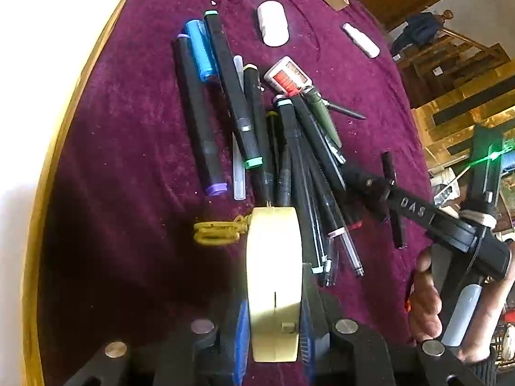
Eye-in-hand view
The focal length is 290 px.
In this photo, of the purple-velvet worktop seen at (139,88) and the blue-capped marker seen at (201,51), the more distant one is the blue-capped marker.
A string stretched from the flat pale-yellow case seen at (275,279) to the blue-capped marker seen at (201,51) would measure 21 centimetres.
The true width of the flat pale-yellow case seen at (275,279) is 2 centimetres.
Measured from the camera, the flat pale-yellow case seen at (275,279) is 10 centimetres away.
